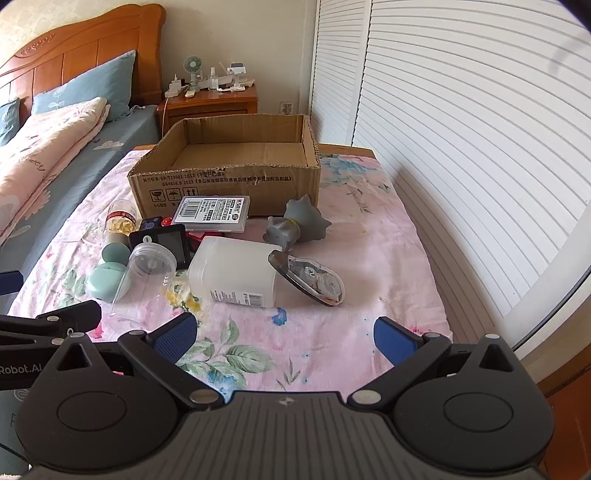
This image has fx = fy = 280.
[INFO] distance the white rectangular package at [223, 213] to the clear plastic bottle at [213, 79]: 1.255 metres
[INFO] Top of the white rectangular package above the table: 0.042 metres
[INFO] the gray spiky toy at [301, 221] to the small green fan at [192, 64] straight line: 1.313 metres
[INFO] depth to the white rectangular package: 0.308 metres
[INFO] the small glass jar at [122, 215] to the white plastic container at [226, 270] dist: 0.177 metres
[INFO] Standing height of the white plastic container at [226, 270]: 0.040 metres
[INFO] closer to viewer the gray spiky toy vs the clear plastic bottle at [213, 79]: the gray spiky toy
